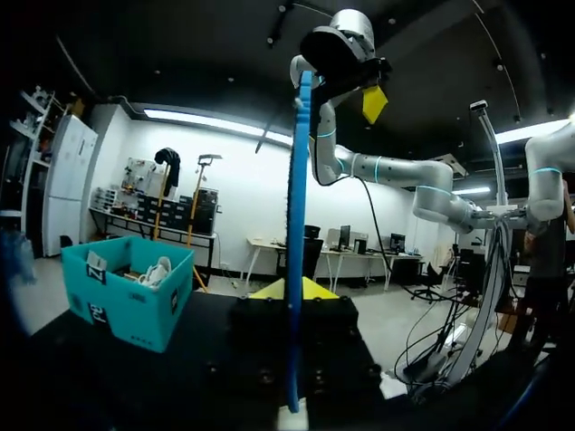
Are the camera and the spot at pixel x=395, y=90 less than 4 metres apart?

Yes.

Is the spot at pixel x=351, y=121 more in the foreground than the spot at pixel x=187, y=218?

No.

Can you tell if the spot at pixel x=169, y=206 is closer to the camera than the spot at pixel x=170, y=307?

No.

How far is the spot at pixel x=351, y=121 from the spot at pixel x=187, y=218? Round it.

Close to 3.6 metres.

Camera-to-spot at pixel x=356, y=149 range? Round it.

Around 3.6 metres.

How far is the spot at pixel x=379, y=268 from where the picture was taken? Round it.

It's roughly 3.9 metres from the lens.

